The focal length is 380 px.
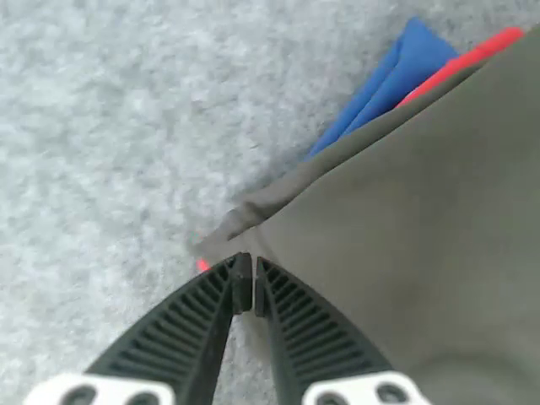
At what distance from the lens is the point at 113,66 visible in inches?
7.53

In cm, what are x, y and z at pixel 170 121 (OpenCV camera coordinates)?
(-5.0, -4.0, 19.8)

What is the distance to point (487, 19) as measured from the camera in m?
0.191

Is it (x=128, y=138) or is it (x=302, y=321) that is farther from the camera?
(x=128, y=138)

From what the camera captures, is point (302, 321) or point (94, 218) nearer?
point (302, 321)

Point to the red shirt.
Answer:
(472, 59)

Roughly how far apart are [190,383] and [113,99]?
159mm

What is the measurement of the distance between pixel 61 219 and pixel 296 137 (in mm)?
135

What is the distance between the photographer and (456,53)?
0.182 m

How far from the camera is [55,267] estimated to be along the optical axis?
0.216 meters

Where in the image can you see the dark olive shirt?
[405,219]

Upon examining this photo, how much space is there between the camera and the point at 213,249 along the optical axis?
21.0 centimetres

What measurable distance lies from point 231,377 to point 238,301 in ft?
0.458

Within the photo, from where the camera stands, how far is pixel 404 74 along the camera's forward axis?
0.586 ft

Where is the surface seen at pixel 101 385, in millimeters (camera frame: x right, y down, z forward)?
(-30, 34, 71)

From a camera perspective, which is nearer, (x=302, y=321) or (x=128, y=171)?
(x=302, y=321)

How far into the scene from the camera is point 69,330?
8.87 inches

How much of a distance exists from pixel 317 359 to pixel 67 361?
0.672 feet

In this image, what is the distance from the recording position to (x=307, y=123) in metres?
0.200
